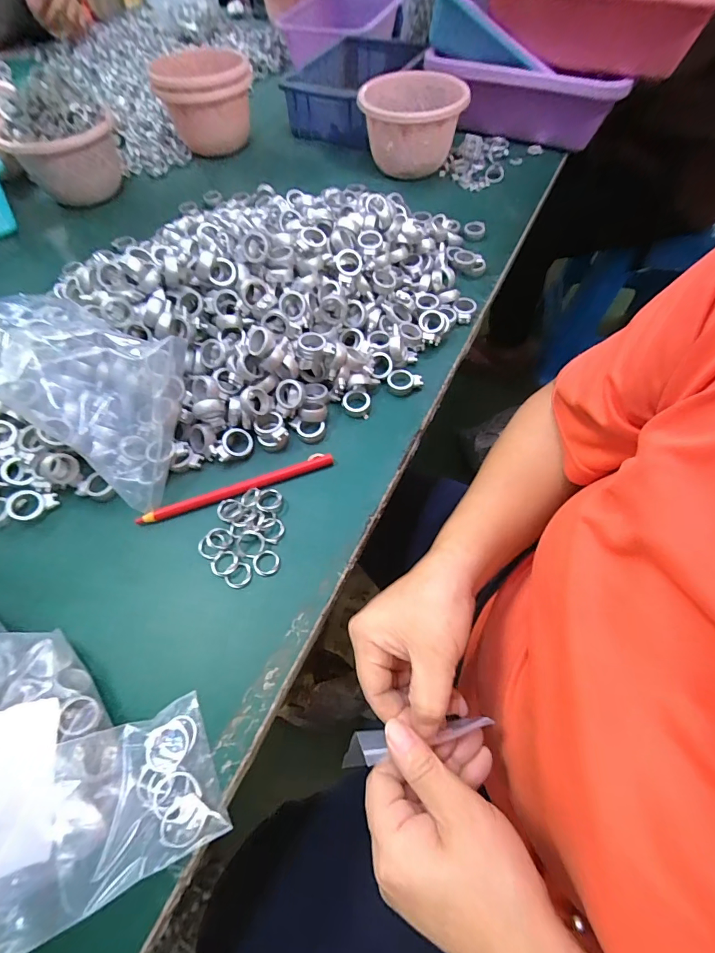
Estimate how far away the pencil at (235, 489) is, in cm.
34.9
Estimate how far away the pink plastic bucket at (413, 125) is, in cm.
55.4
